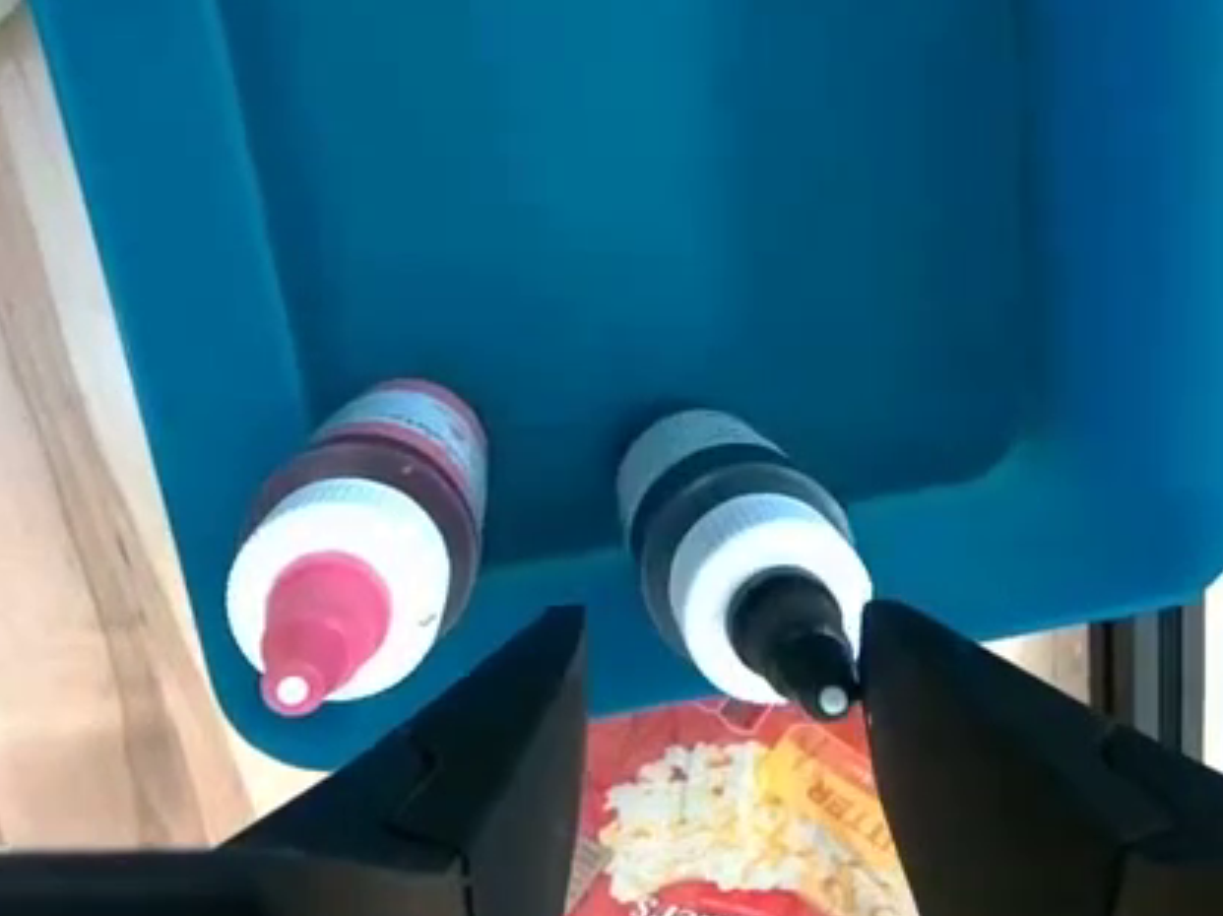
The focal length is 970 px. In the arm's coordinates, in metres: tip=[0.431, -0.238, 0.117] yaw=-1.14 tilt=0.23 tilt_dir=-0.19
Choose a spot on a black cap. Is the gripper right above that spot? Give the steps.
Black cap: pixel (796, 636)
Where the gripper would land: (696, 587)
Gap right in the image ≈ 0.011 m
Gap up in the image ≈ -0.003 m
Image right, in the arm's axes = (cos(yaw), sin(yaw)) = (cos(-1.14), sin(-1.14)) = (0.418, -0.909)
Image up, in the arm's axes = (-sin(yaw), cos(yaw)) = (0.909, 0.418)
Move = gap right · image right + gap up · image up = 0.011 · (0.418, -0.909) + (-0.003) · (0.909, 0.418) = (0.002, -0.011) m
New position = tip + move = (0.431, -0.238) + (0.002, -0.011) = (0.433, -0.249) m
Distance to move = √(0.002² + (-0.011)²) = 0.011 m
Lined up (within 0.02 m)? 0.011 < 0.02, so yes
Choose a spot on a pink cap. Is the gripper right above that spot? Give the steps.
Pink cap: pixel (341, 571)
Where the gripper would land: (696, 587)
Gap right in the image ≈ -0.048 m
Gap up in the image ≈ 0.006 m
Image right, in the arm's axes = (cos(yaw), sin(yaw)) = (cos(-1.14), sin(-1.14)) = (0.418, -0.909)
Image up, in the arm's axes = (-sin(yaw), cos(yaw)) = (0.909, 0.418)
Move = gap right · image right + gap up · image up = -0.048 · (0.418, -0.909) + 0.006 · (0.909, 0.418) = (-0.015, 0.046) m
New position = tip + move = (0.431, -0.238) + (-0.015, 0.046) = (0.416, -0.192) m
Distance to move = √((-0.015)² + 0.046²) = 0.048 m
Lined up (within 0.02 m)? 0.048 ≥ 0.02, so no
